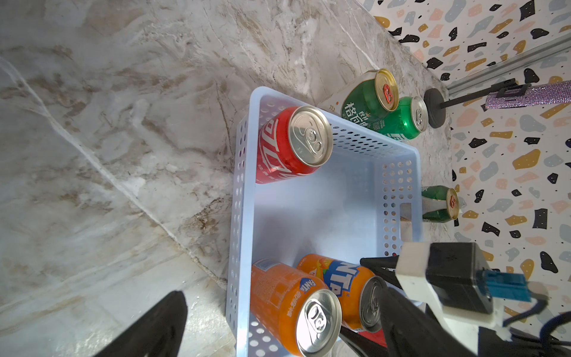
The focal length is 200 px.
Determine how far the end effector tips are from the red can at x=296, y=135.
a) 12.6 cm
b) 7.0 cm
c) 22.5 cm
d) 3.9 cm
a) 12.6 cm
Looking at this frame, how far are the fingertips from the dark green-and-white can at x=441, y=207?
a) 37.5 cm
b) 53.1 cm
a) 37.5 cm
The orange can at x=294, y=304 is to the right of the end effector, true?
a) No
b) Yes
b) Yes
how far is the orange can at x=294, y=304 in front of gripper along the direction its pointing
a) 5.0 cm
b) 1.7 cm
c) 8.4 cm
d) 2.9 cm
a) 5.0 cm
